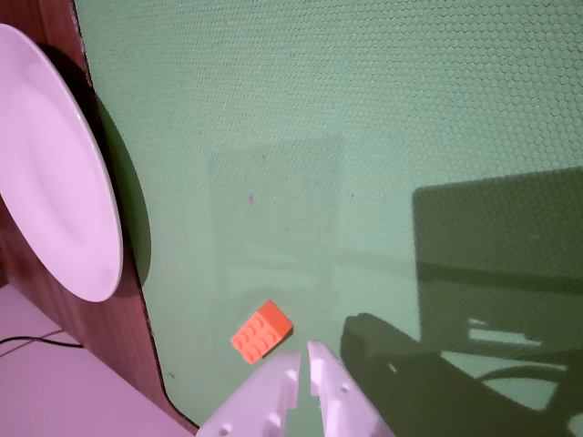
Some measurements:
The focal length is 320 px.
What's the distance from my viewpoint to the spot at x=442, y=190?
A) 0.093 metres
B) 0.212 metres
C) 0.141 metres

A

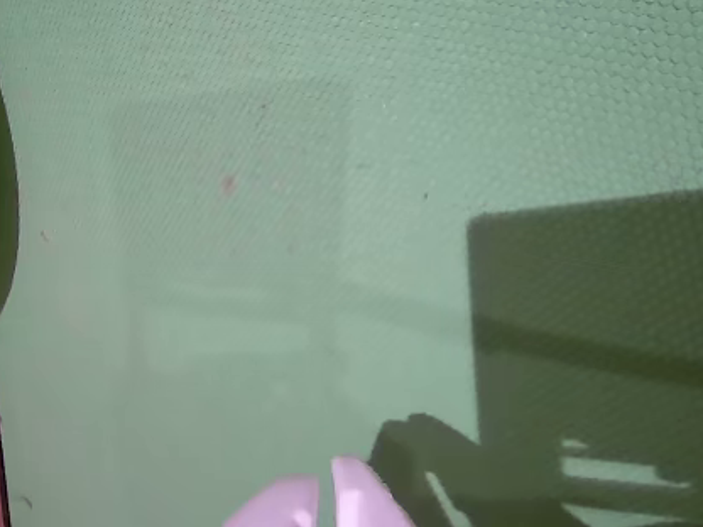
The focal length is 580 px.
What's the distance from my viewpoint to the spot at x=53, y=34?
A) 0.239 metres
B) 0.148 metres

B

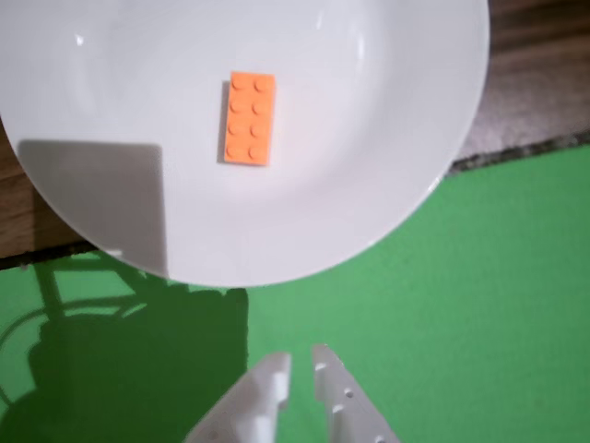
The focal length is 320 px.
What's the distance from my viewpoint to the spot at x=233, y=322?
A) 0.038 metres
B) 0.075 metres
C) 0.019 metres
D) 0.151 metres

D

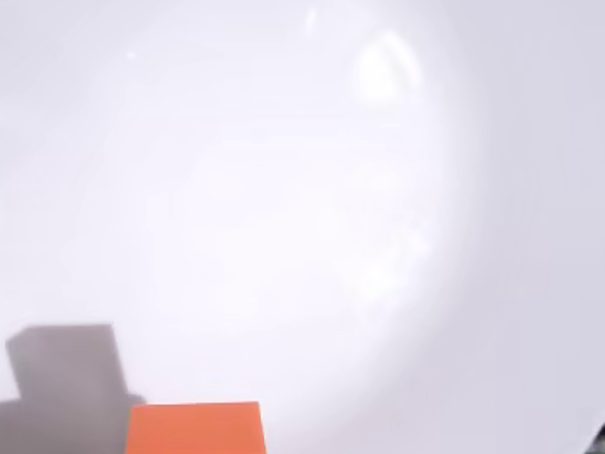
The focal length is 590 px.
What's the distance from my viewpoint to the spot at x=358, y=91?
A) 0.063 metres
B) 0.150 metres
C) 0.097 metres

B

